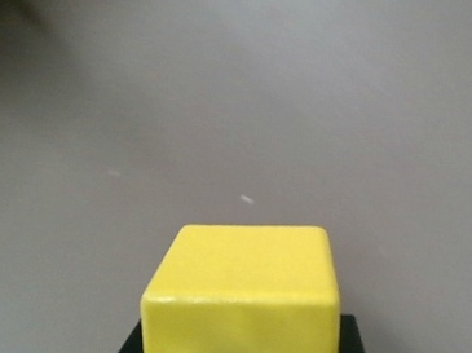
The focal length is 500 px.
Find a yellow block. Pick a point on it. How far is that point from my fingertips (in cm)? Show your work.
Where the fingertips would meet: at (252, 341), depth ≈ 16.4 cm
Yellow block: at (239, 300), depth ≈ 12.5 cm
Ahead = object depth - fingertip depth = 12.5 - 16.4 = -3.9 cm
Right of the fingertips ≈ -0.1 cm
Down from the fingertips ≈ -2.4 cm
Total distance = √(ahead² + right² + down²) = √((-3.9)² + (-0.1)² + (-2.4)²) = 4.6 cm
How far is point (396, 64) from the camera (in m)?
0.355
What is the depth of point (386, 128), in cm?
35.8
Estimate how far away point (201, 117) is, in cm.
36.9
